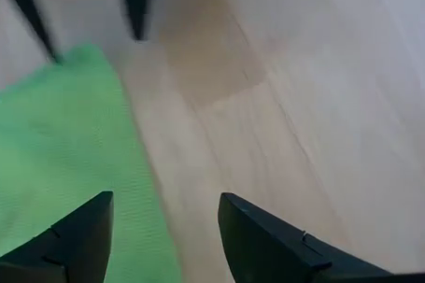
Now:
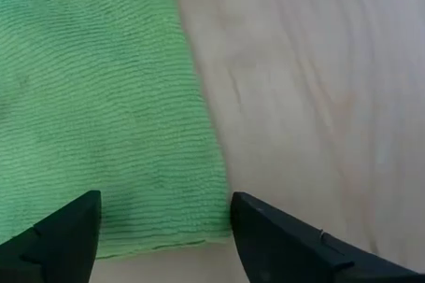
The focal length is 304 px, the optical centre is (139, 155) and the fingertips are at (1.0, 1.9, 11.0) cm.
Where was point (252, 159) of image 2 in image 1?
[195, 257]
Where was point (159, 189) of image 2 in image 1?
[132, 281]
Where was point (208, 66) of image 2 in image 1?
[164, 185]
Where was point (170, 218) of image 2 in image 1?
out of view
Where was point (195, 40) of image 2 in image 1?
[154, 166]
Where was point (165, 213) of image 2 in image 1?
out of view
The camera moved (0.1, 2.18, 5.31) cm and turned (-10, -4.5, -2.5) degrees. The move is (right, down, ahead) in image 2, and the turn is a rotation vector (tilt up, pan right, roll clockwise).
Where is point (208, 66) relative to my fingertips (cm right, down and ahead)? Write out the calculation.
Same point in image 1: (164, 185)
Lens distortion: small
Corrected for the turn = (164, 185) rotated by (10, 4.5, 2.5) degrees = (188, 133)
Shift in y = 133 - 66 = 67 px
Pixels from centre = 133 - 155 = -22 px
Depth = (focal length * move down - pixels from centre * move ahead) / shift = (304 * 2.18 - (-22) * 5.31) / 67 = (662.72 - (-116.82)) / 67 = 779.54 / 67 = 11.6 cm
Right of the camera = (x - centre x) * depth / focal length = (208 - 139) * 11.6 / 304 = 2.6 cm
Down from the camera = (y - centre y) * depth / focal length = (66 - 155) * 11.6 / 304 = -3.4 cm
From the fingertips = (right, down, depth) - fingertips = (2.6, -3.4, 11.6) - (1.0, 1.9, 11.0) = (1.6, -5.3, 0.6) cm
Is that point where the fingertips would close? no
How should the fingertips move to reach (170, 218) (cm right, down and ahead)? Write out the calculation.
Same point in image 1: out of view, so can't triangulate
Depth by eye: about 11.4 cm
Right of the camera = (x - centre x) * depth / focal length = (170 - 139) * 11.4 / 304 = 1.2 cm
Down from the camera = (y - centre y) * depth / focal length = (218 - 155) * 11.4 / 304 = 2.4 cm
From the fingertips = (right, down, depth) - fingertips = (1.2, 2.4, 11.4) - (1.0, 1.9, 11.0) = (0.2, 0.5, 0.4) cm
Is that point where the fingertips would close? yes
